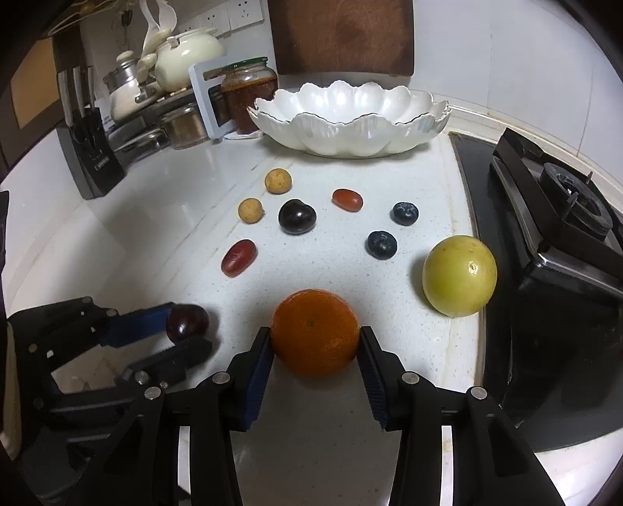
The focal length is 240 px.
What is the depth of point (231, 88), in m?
0.299
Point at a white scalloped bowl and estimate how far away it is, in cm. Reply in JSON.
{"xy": [346, 116], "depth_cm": 36.2}
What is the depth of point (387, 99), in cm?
34.3
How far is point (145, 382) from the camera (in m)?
0.077
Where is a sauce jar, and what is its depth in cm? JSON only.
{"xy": [249, 93], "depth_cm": 30.8}
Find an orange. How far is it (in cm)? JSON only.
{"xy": [314, 331], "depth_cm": 10.0}
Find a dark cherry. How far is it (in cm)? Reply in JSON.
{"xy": [296, 216], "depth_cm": 17.8}
